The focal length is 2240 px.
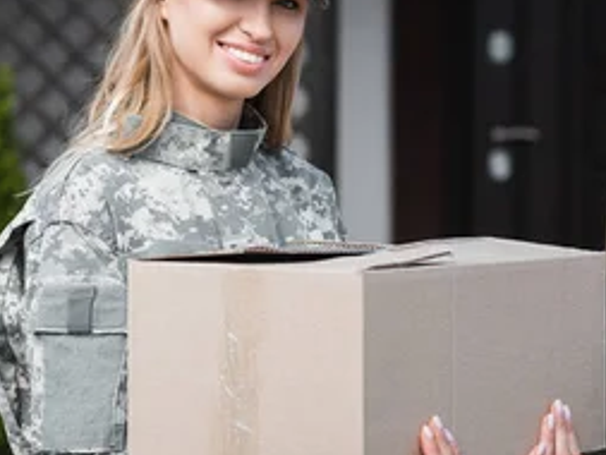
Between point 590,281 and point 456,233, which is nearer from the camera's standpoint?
point 590,281

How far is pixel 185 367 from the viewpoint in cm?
232

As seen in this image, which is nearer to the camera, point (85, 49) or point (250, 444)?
point (250, 444)

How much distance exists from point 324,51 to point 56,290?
188 inches

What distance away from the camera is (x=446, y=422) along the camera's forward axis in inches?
90.9

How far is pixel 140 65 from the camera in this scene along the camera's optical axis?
2.57m

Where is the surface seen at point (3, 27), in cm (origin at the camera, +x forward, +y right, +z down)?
(741, -98, -66)

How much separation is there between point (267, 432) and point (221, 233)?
1.07ft

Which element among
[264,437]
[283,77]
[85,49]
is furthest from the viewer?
[85,49]

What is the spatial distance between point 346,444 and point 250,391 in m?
0.13

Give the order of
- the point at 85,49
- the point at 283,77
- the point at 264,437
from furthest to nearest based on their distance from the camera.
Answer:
the point at 85,49
the point at 283,77
the point at 264,437

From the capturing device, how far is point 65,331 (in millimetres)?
2359

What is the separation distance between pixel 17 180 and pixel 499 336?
3.79 metres

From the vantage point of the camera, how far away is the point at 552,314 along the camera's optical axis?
2.46m

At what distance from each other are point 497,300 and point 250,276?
276mm

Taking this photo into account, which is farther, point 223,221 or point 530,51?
point 530,51

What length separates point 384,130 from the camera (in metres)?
8.08

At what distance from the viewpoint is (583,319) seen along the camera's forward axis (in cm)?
250

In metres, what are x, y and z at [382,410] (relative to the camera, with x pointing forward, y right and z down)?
(2.24, 0.08, 0.18)

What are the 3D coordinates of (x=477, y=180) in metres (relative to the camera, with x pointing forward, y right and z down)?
(8.65, 0.67, -0.18)

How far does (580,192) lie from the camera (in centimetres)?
865

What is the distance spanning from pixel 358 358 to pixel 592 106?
21.4 feet

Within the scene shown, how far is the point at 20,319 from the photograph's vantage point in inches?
97.5
